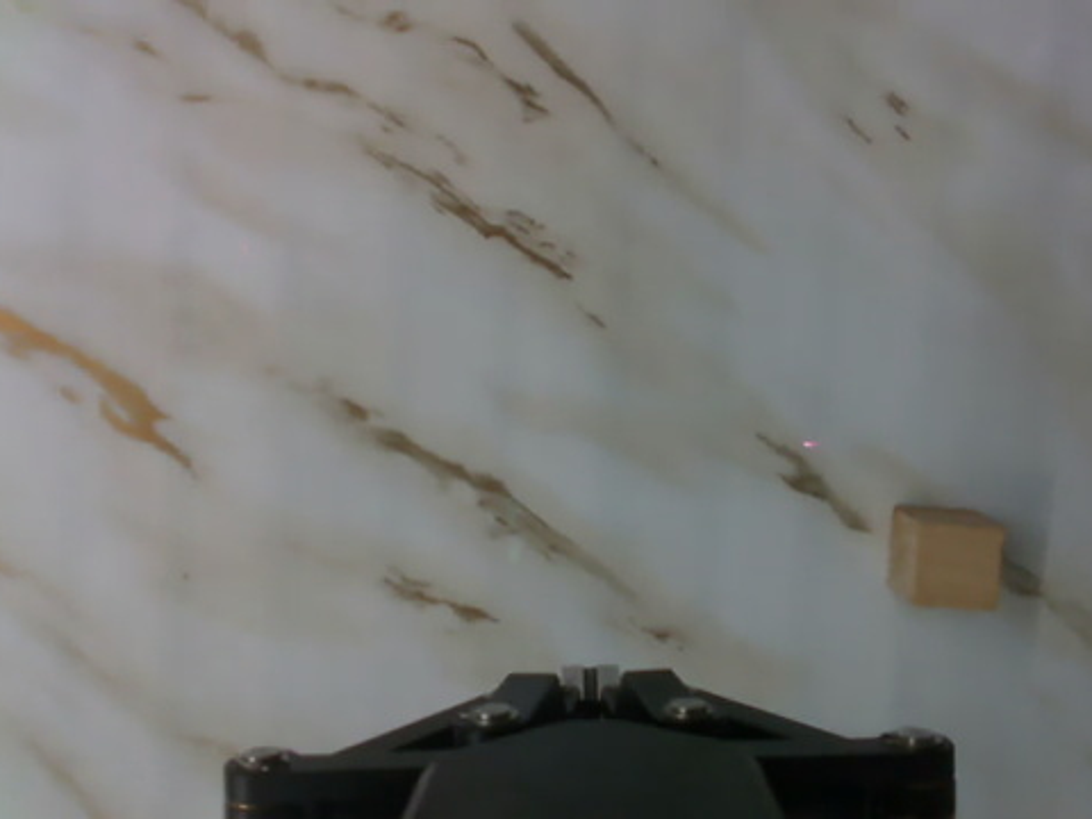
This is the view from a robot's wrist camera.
The small block width (cm)? Digits only.

3.8

How far is the small block from me, looking through this camera (cm)? Digits only.

36.7

